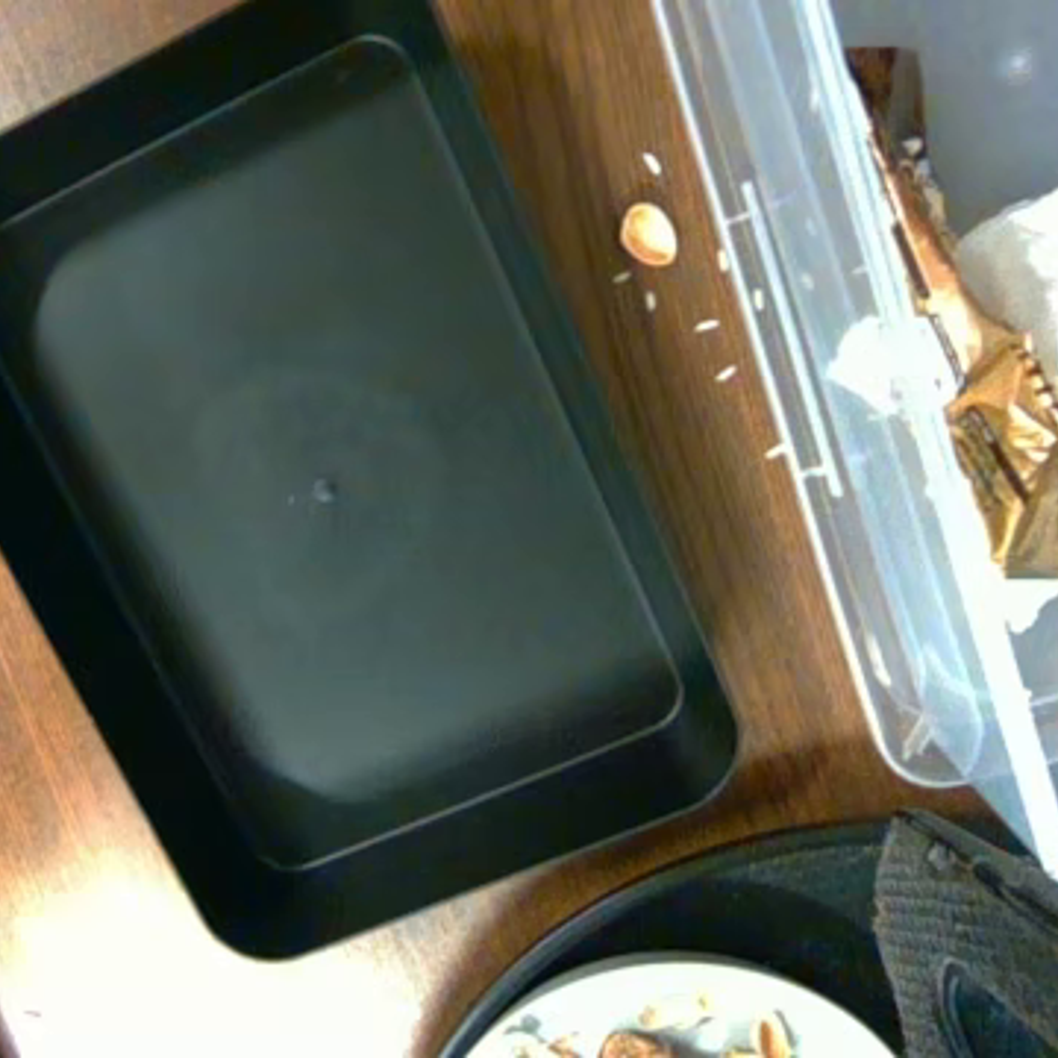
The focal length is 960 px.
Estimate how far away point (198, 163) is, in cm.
30.6
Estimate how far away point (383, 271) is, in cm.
31.0
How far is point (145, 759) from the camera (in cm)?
32.4
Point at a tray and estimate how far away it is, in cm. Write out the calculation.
Location: (221, 312)
Opposite edges: (112, 77), (483, 880)
Apparent size = √((483 − 112)² + (880 − 77)²) = 885 px
Actual size ≈ 27.4 cm
Distance = focal length × actual size / apparent size = 960 × 27.4 / 885 = 29.7 cm
